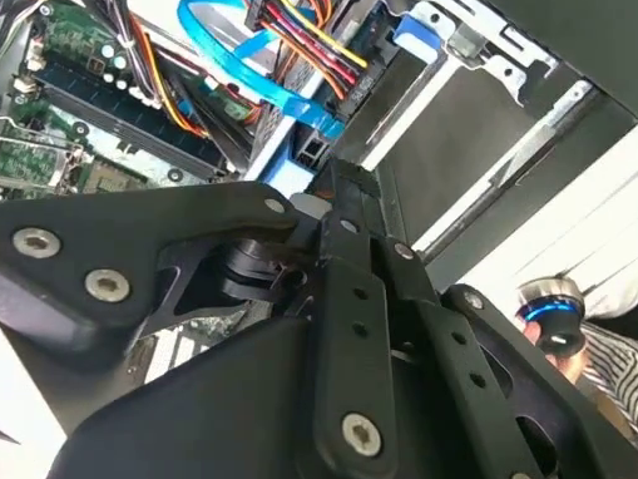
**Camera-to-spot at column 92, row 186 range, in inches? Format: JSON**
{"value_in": 15.3}

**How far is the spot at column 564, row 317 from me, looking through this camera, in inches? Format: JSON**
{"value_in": 18.0}

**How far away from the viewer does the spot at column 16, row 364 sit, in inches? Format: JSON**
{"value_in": 2.6}

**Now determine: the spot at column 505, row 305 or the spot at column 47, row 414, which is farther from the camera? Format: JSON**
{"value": "spot at column 505, row 305"}

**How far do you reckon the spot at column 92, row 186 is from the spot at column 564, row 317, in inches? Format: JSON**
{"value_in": 16.7}

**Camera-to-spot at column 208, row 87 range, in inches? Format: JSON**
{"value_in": 11.5}

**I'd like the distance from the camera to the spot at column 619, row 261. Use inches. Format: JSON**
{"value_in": 18.2}

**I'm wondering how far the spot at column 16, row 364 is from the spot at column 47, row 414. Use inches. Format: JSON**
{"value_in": 0.3}

